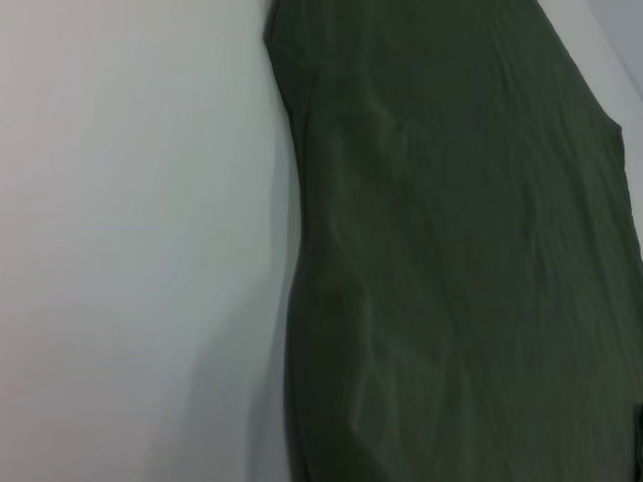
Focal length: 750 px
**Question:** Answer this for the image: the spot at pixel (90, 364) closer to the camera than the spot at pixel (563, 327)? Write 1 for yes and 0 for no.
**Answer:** 1

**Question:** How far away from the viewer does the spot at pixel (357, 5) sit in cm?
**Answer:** 36.1 cm

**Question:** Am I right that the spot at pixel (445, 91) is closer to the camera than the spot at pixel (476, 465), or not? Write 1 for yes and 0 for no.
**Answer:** 0

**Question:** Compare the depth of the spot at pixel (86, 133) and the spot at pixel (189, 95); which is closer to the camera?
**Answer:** the spot at pixel (86, 133)

